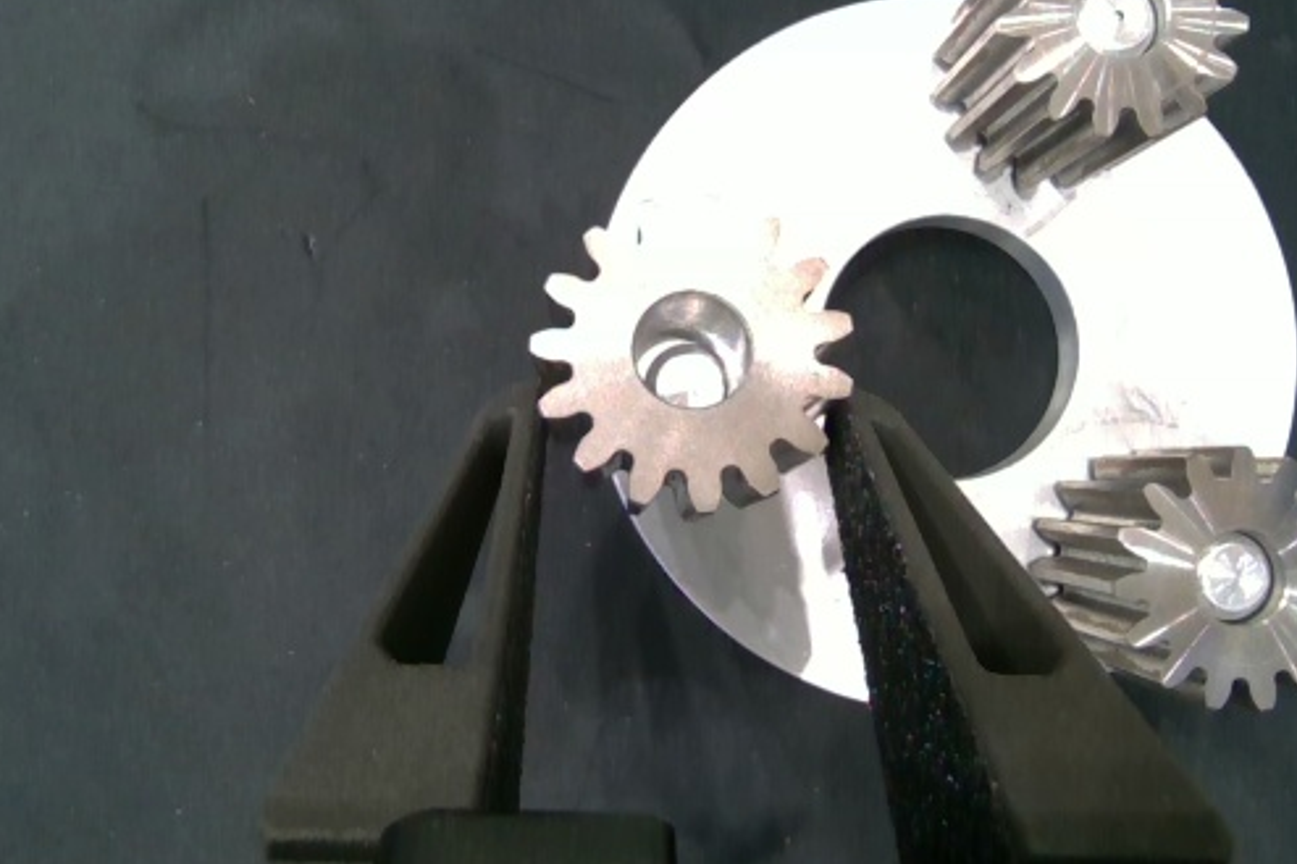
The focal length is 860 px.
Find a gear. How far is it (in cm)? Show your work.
Pixel: (1203, 592)
Opposite edges: (1199, 453), (1199, 681)
Size in the image = 681 − 453 = 228 px
Real size ≈ 3.8 cm
Distance = focal length × real size ÷ size in the image = 860 × 3.8 ÷ 228 = 14.3 cm
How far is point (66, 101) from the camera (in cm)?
16.7
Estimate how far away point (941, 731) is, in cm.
7.9
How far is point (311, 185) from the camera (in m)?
0.168
